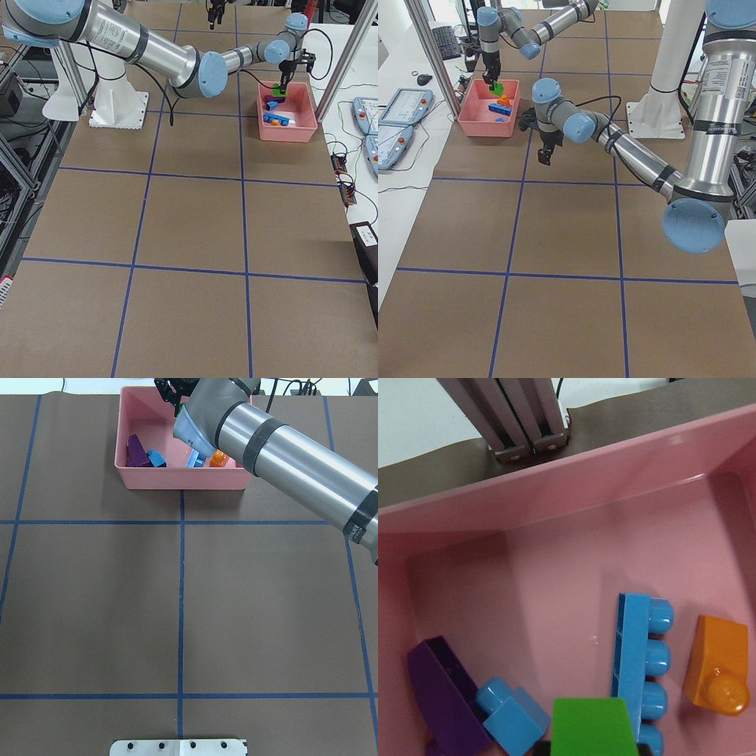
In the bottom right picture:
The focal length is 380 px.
Tell me the distance from the viewpoint to the small light blue block near (x=509, y=715). Roughly is fine.
28 cm.

Could a parallel gripper set to 6 cm close around the orange block near (x=718, y=666)?
Yes.

What's the distance from my viewpoint to the green block near (x=592, y=727)? Roughly is fine.
13 cm.

Guess the length of the orange block near (x=718, y=666). Roughly is fine.
7 cm.

What's the camera's distance to the long light blue block near (x=633, y=650)? Roughly is fine.
28 cm.

